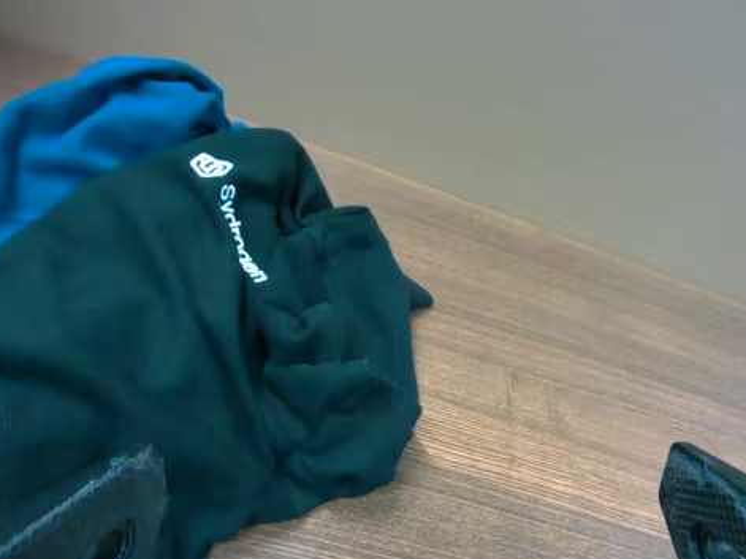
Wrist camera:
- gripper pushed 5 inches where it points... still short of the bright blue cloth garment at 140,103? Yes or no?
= Yes.
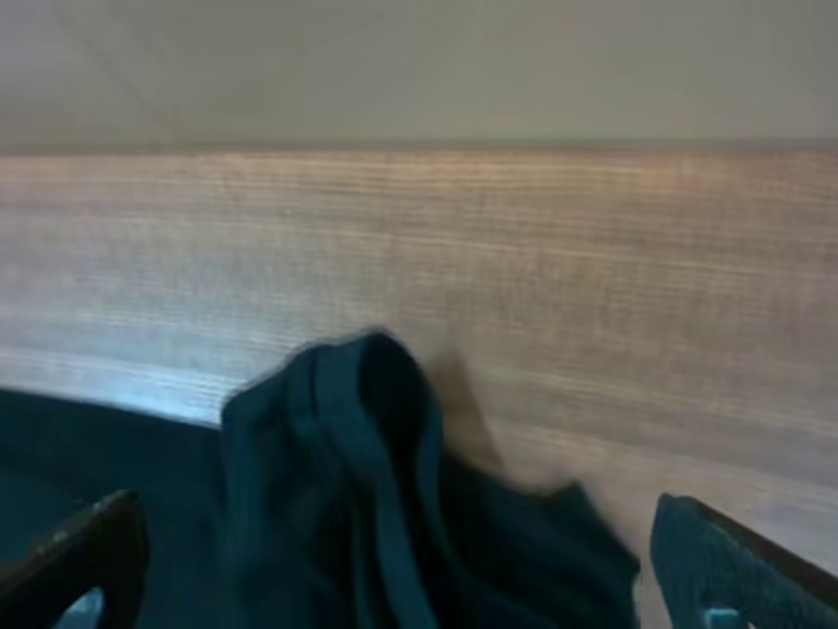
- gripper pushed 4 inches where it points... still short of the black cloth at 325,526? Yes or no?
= No.
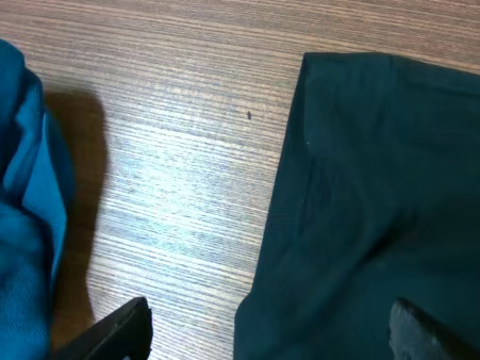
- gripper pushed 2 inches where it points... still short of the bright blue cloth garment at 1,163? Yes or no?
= Yes.
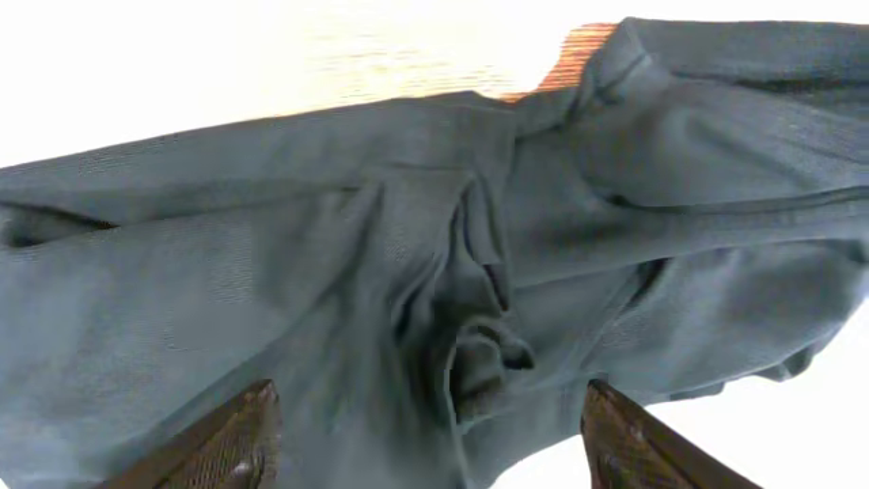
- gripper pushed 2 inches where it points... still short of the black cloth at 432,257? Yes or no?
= Yes.
